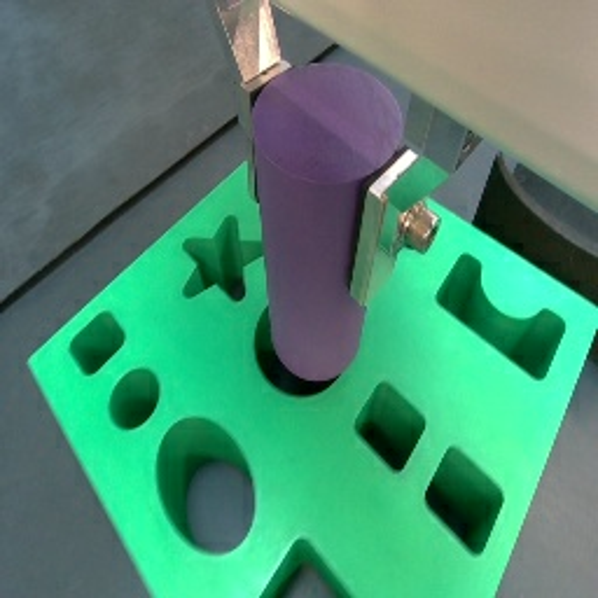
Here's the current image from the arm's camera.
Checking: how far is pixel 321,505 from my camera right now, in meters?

0.161 meters.

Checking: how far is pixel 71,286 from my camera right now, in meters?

0.292 meters.

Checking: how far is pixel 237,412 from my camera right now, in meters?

0.183 meters.

